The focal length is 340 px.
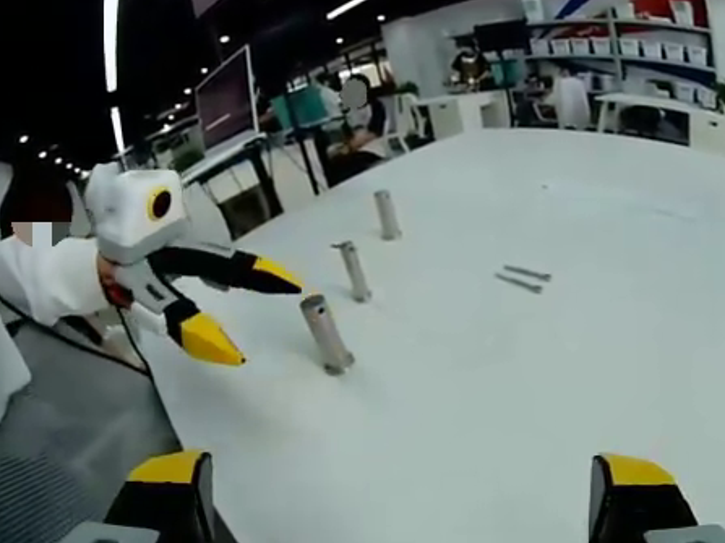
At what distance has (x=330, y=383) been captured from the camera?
0.259 meters

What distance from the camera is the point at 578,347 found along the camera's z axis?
0.212 meters

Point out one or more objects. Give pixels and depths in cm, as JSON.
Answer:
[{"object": "pins", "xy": [323, 334], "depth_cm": 24.9}]

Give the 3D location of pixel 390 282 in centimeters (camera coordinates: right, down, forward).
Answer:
(2.9, 1.2, 36.4)

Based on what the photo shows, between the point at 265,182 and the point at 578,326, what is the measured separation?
0.951 m

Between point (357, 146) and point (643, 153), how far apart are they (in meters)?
2.163

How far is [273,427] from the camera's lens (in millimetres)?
234

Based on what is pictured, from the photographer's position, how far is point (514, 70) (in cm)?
331.7

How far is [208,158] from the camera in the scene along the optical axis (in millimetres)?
938

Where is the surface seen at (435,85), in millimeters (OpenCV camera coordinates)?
(1201, -3282, 5273)

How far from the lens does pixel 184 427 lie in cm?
25.5

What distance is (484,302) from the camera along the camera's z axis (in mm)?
291

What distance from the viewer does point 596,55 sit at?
3.374 meters

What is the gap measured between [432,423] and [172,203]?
0.848 ft

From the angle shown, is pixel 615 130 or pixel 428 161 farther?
pixel 615 130

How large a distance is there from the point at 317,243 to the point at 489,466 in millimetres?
414

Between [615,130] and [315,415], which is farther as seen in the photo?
[615,130]
